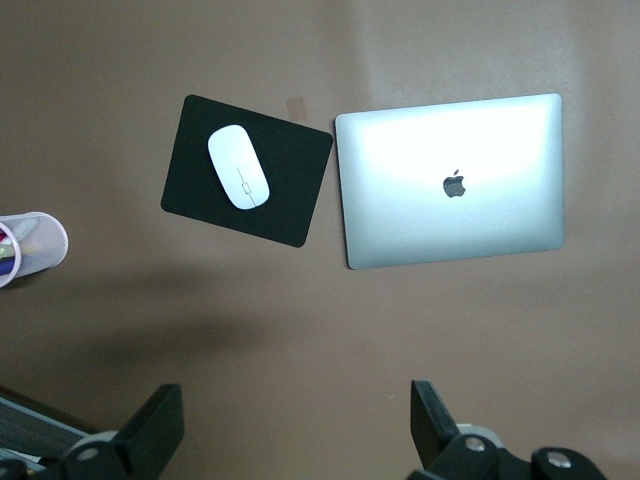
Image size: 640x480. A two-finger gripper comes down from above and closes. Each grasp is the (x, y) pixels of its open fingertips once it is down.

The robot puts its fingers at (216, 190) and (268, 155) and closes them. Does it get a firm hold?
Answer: Yes

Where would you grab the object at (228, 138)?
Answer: [[214, 178], [266, 157]]

